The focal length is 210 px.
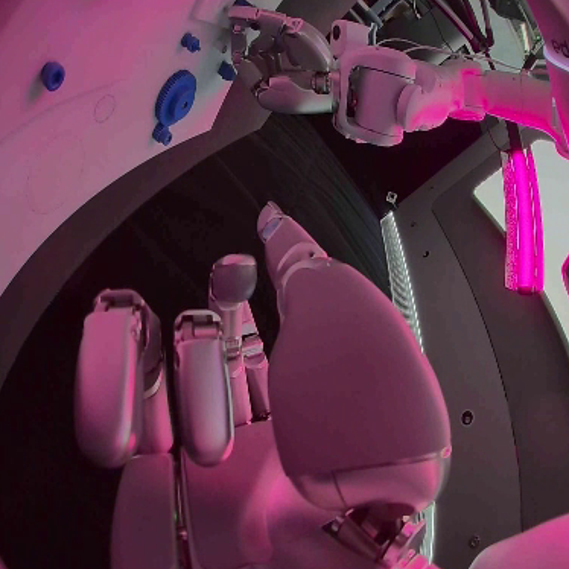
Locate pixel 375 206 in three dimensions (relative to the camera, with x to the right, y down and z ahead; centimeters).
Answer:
(133.8, -94.5, 279.9)

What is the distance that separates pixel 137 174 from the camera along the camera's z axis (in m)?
0.24

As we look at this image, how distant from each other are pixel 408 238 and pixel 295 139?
5.375 ft

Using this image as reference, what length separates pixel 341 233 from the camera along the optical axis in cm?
179.7

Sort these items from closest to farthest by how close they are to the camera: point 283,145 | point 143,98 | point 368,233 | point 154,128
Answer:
point 143,98 → point 154,128 → point 283,145 → point 368,233

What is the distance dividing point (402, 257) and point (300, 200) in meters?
1.49

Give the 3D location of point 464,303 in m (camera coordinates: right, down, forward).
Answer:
(1.519, 0.106, 1.326)

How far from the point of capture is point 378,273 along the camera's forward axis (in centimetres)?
208.0

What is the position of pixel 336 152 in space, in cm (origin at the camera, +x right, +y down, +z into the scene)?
(71.1, -144.8, 254.8)

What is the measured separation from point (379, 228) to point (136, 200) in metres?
2.98

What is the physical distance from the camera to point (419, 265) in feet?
6.38

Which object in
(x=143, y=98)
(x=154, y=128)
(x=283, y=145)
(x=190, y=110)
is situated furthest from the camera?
(x=283, y=145)

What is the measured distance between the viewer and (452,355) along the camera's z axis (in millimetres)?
1231

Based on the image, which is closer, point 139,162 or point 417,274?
point 139,162

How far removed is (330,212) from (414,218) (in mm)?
1397

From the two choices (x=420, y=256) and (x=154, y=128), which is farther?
(x=420, y=256)

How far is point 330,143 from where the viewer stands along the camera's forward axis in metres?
2.50

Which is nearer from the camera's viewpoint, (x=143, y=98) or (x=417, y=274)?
(x=143, y=98)

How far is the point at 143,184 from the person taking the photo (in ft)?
0.90

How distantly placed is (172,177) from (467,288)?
2.07m

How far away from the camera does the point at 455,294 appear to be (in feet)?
4.70

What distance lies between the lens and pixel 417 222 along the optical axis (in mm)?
2254

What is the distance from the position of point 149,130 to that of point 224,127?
0.883 feet
